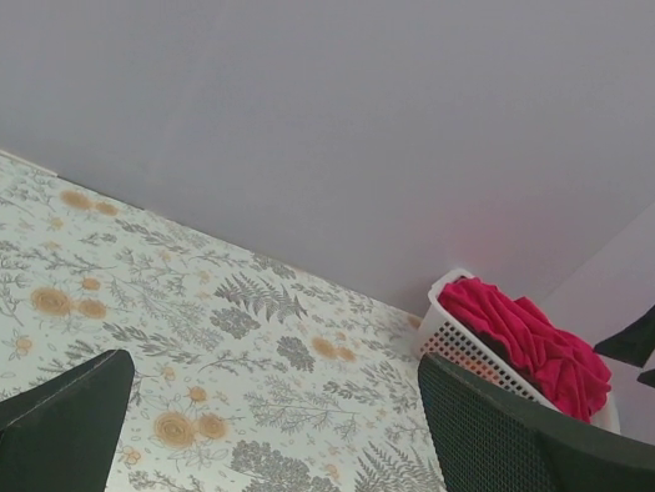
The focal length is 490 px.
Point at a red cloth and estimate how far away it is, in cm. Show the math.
Pixel: (564, 367)
Opposite edges: (462, 279), (604, 404)
Size in pixels = √((604 − 462)² + (404 − 279)²) = 189 px
Physical size ≈ 29.4 cm
Depth = focal length × physical size ÷ size in pixels = 490 × 29.4 ÷ 189 = 76.2 cm
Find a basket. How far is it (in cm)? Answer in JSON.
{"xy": [442, 334], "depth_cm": 75.3}
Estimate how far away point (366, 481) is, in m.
0.536
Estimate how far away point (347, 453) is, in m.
0.551
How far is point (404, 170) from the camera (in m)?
0.772
